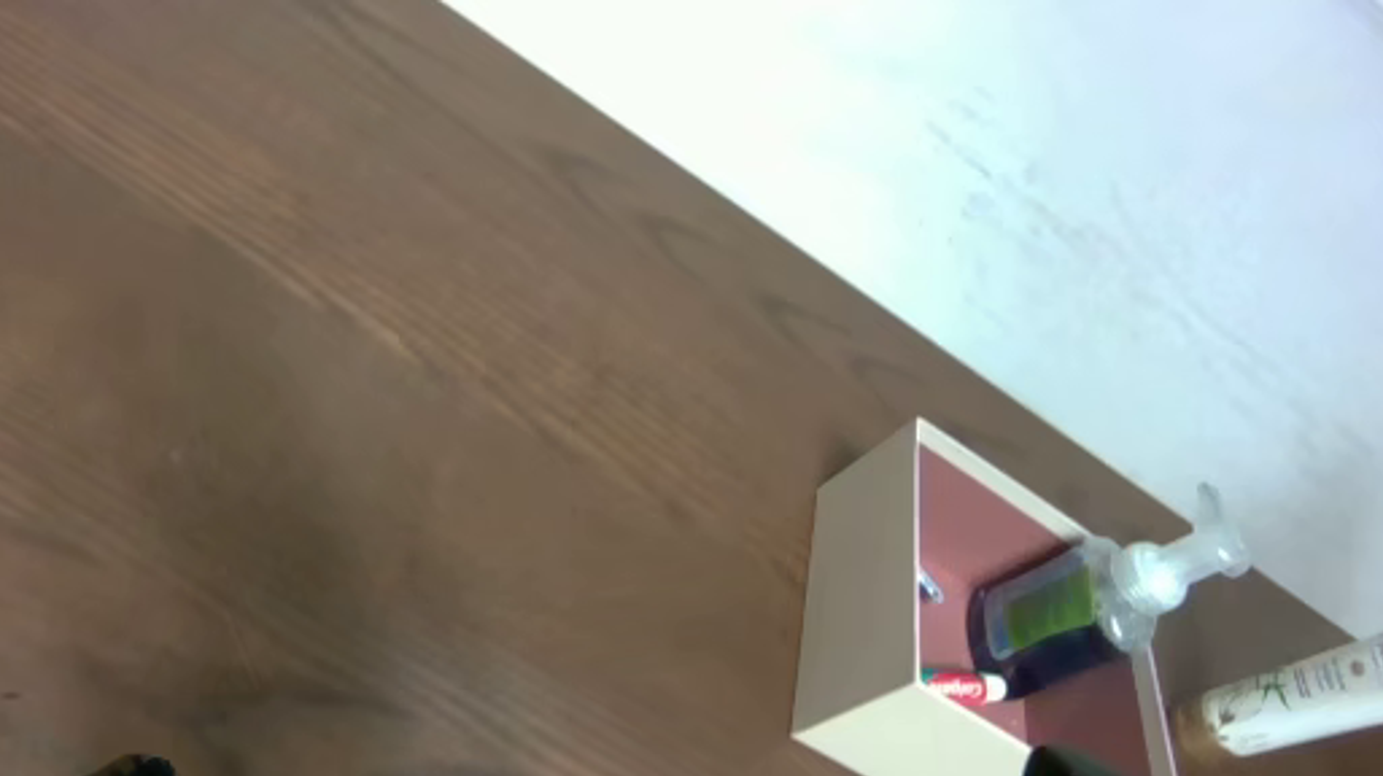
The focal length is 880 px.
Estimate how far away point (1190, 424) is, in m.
0.773
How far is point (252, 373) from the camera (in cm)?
42.5
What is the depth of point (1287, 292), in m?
0.673
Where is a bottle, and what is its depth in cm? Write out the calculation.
Location: (1066, 615)
Endpoints: (974, 657), (1238, 536)
Size in pixels = sqrt((1238 - 974)**2 + (657 - 536)**2) = 290 px
Physical size ~ 16.4 cm
Distance = focal length * physical size / size in pixels = 880 * 16.4 / 290 = 49.8 cm
